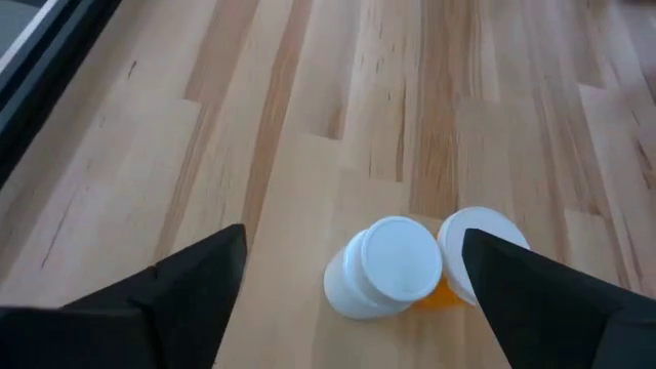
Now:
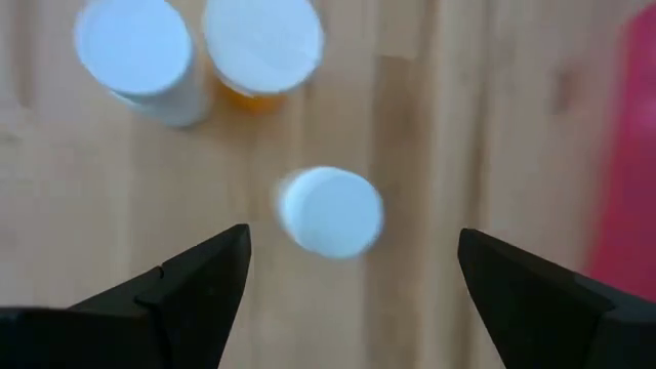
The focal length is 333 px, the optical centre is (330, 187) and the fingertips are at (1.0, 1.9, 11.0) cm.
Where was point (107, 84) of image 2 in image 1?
[376, 287]
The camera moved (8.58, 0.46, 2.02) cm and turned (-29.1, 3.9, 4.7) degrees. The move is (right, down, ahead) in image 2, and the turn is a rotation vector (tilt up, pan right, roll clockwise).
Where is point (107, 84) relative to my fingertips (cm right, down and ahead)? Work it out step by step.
In image 1: (376, 287)
Lens distortion: small
Corrected for the turn = (376, 287) rotated by (29.1, -3.9, -4.7) degrees = (353, 111)
Disparity in x = 353 - 107 = 246 px
Pixels from centre = 353 - 330 = 23 px
Depth = (focal length * move right - pixels from centre * move ahead) / disparity = (333 * 8.58 - 23 * 2.02) / 246 = (2857.14 - 46.46) / 246 = 2810.68 / 246 = 11.4 cm
Right of the camera = (x - centre x) * depth / focal length = (107 - 330) * 11.4 / 333 = -7.6 cm
Down from the camera = (y - centre y) * depth / focal length = (84 - 187) * 11.4 / 333 = -3.5 cm
From the fingertips = (right, down, depth) - fingertips = (-7.6, -3.5, 11.4) - (1.0, 1.9, 11.0) = (-8.6, -5.4, 0.4) cm
Between the fingers? no
